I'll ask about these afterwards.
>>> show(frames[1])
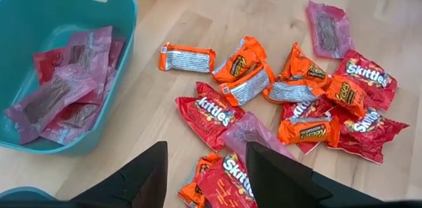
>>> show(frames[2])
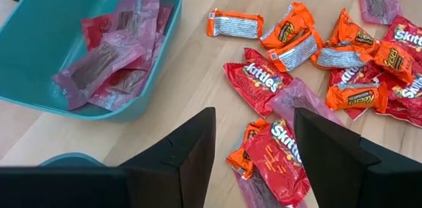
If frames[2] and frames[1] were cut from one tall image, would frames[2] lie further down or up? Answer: down
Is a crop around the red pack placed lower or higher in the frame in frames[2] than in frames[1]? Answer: higher
